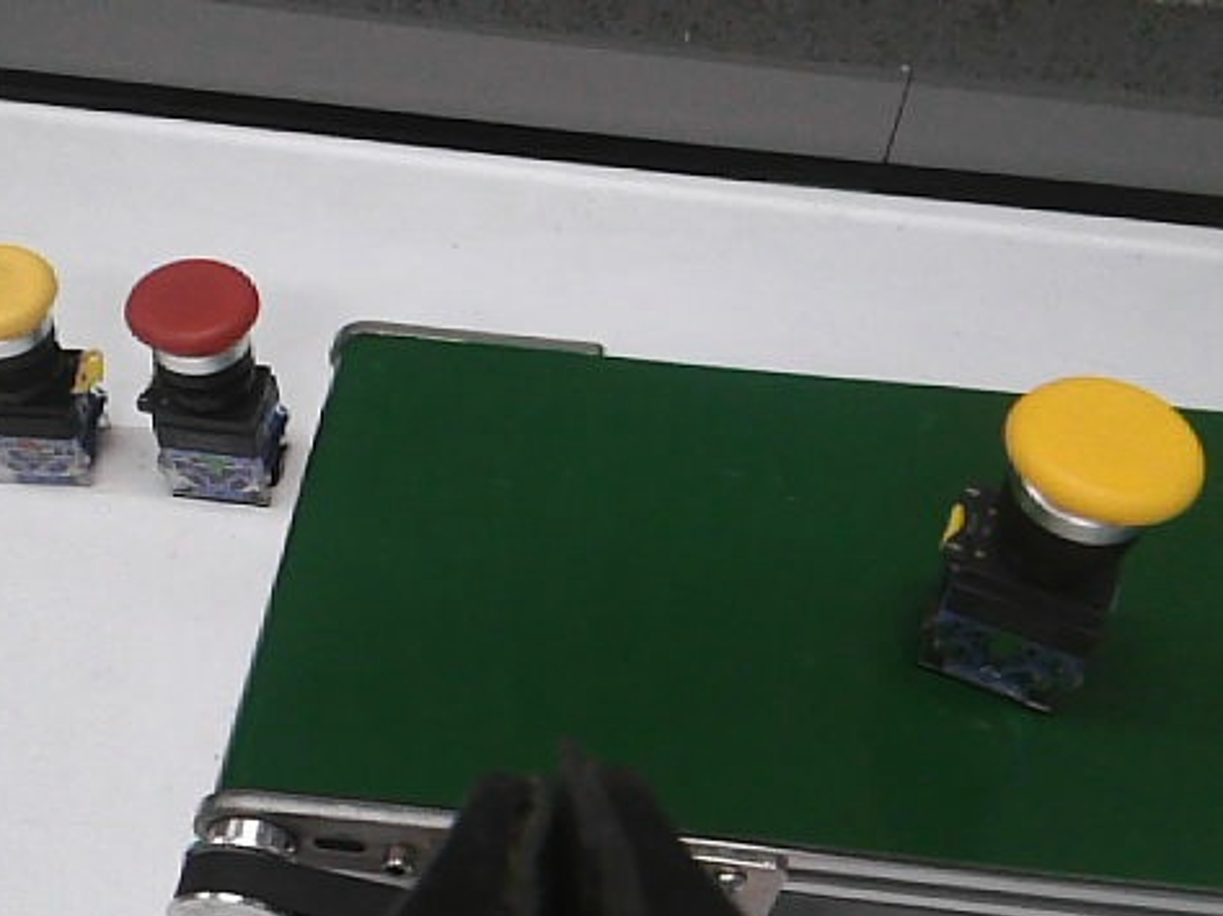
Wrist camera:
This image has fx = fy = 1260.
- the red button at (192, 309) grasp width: 0.037 metres
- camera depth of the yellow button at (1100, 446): 0.265 metres
